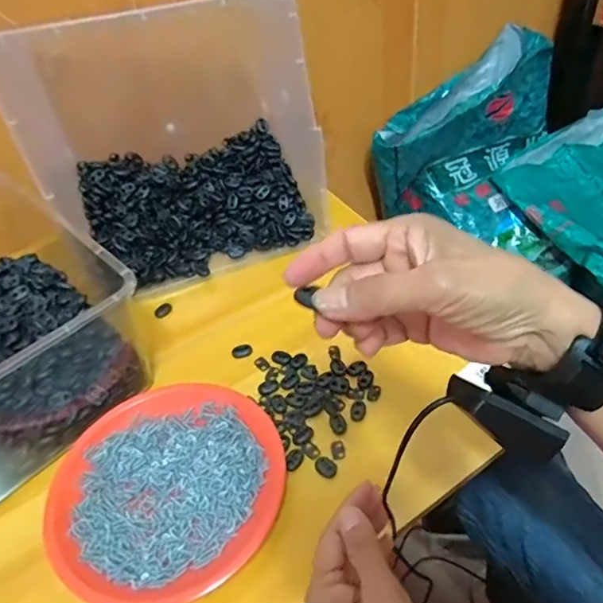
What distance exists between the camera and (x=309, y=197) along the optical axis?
69.8 cm

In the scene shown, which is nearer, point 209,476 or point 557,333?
point 557,333

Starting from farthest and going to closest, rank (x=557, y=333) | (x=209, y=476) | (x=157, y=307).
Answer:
1. (x=157, y=307)
2. (x=209, y=476)
3. (x=557, y=333)

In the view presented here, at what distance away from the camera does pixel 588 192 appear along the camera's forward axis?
103.9 cm

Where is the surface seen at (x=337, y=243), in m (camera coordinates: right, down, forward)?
(0.020, -0.031, 0.286)

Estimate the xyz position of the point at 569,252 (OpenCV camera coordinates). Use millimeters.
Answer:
(522, -96, 981)

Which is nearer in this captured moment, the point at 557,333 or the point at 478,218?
the point at 557,333

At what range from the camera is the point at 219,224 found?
2.298ft

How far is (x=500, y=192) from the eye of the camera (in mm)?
1034

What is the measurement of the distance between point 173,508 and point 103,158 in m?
0.444

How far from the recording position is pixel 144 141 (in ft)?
2.296

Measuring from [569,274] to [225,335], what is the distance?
2.430 ft

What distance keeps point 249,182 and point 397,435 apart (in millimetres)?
392

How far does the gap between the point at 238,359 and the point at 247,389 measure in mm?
45

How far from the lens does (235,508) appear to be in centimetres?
45.7

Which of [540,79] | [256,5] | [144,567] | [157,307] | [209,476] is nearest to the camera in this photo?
[144,567]

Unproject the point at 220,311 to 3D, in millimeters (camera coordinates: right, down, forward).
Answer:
(-94, 12, 640)

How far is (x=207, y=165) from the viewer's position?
28.26 inches

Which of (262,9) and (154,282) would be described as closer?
(262,9)

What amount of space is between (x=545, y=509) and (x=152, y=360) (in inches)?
17.05

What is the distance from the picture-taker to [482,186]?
1.042 meters

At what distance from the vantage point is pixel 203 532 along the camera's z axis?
17.61 inches

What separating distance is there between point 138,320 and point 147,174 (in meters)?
0.196
